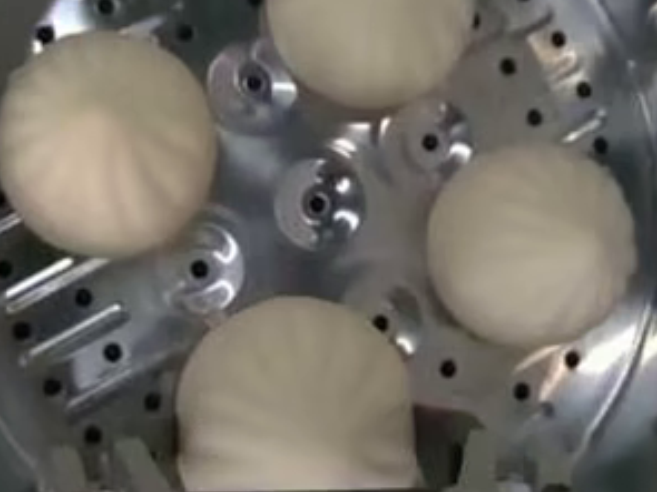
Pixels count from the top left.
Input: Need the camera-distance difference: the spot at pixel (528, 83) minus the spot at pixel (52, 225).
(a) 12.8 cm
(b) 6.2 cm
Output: (b)
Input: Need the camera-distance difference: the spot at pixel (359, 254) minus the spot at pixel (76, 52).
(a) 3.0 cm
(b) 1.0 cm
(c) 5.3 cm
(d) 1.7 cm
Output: (c)
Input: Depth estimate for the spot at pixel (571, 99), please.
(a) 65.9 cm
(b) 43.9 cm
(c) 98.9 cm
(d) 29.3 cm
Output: (d)
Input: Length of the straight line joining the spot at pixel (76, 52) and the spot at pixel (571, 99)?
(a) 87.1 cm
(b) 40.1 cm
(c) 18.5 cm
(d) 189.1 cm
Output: (c)
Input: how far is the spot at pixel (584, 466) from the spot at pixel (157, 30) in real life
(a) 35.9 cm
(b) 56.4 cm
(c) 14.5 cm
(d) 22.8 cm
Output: (d)
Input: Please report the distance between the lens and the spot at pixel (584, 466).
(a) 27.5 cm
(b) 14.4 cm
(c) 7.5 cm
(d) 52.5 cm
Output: (a)
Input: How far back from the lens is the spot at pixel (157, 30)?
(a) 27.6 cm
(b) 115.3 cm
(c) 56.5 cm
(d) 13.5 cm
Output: (a)
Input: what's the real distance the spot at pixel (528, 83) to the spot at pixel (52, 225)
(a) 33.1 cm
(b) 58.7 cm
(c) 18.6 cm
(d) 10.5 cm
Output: (c)
